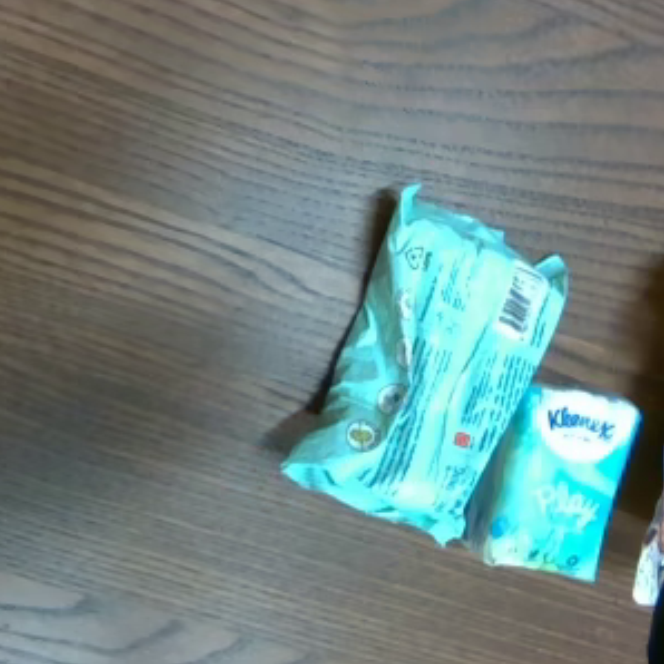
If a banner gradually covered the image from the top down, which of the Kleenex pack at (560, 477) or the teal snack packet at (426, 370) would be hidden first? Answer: the teal snack packet
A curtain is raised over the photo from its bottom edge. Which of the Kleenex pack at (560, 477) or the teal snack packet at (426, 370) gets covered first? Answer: the Kleenex pack
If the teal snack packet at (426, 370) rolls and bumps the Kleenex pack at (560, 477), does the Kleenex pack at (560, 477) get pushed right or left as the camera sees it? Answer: right
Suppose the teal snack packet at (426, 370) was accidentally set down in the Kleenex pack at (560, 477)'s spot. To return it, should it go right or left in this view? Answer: left
